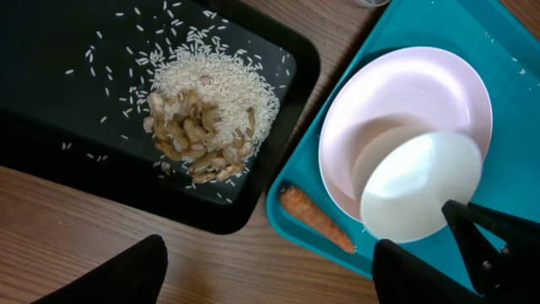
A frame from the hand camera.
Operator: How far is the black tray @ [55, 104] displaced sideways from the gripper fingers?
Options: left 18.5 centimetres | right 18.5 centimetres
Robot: left 18.5 centimetres
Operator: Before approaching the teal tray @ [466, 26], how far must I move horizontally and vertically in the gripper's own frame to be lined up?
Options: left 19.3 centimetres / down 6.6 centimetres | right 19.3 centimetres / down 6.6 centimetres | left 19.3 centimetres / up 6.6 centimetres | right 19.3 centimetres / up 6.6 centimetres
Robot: right 19.3 centimetres / up 6.6 centimetres
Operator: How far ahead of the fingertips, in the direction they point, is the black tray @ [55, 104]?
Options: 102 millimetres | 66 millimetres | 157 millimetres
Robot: 157 millimetres
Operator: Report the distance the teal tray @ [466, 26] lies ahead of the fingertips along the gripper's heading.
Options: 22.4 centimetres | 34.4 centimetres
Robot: 22.4 centimetres
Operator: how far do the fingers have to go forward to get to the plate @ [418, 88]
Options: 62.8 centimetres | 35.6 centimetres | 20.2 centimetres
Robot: 20.2 centimetres
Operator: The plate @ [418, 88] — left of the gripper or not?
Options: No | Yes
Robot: No
